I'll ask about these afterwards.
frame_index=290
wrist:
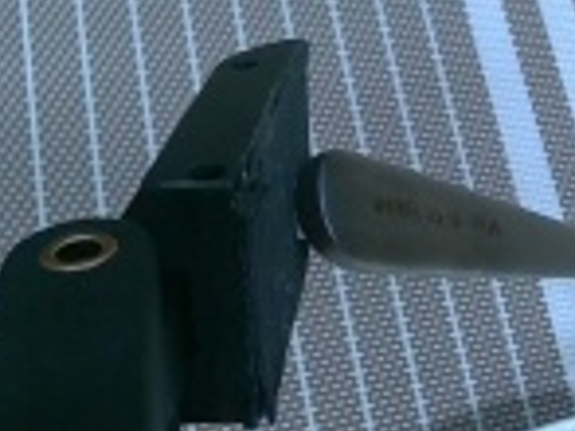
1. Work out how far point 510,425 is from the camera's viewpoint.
roughly 0.206m
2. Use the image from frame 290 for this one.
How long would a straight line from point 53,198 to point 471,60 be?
roughly 0.115m
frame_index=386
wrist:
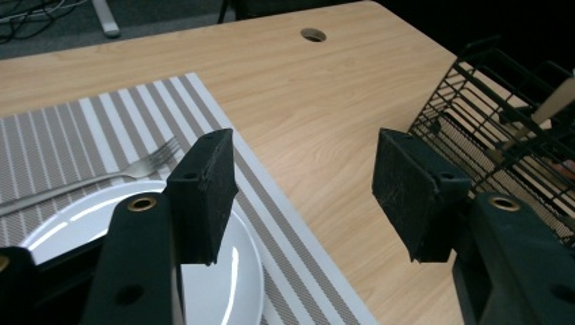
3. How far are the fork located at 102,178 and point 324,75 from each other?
roughly 0.351m
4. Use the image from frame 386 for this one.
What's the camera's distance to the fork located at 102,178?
roughly 0.303m
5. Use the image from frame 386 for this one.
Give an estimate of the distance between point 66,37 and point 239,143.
roughly 1.704m
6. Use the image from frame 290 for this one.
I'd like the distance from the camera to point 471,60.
roughly 0.234m
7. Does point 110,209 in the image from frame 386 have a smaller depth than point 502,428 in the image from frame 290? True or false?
false
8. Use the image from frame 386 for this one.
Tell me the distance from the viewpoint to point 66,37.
roughly 1.517m
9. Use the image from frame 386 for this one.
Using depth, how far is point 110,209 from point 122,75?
roughly 0.222m
